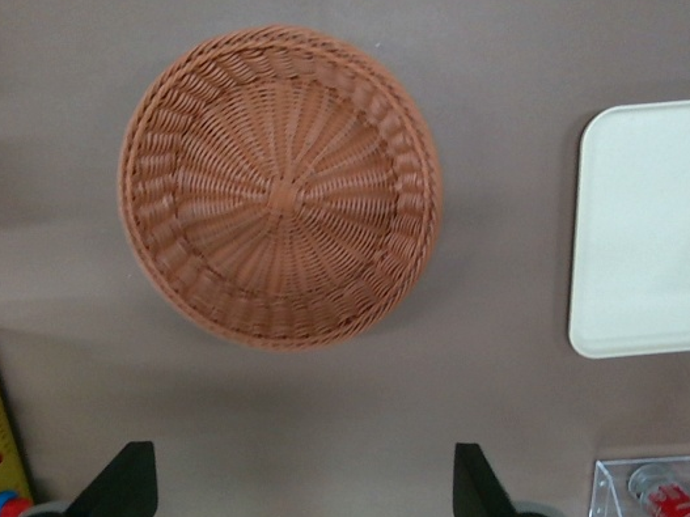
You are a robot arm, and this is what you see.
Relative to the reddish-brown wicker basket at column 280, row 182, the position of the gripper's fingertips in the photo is lower.
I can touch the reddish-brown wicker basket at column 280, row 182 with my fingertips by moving 2 inches to the left, 4 inches up and 14 inches forward.
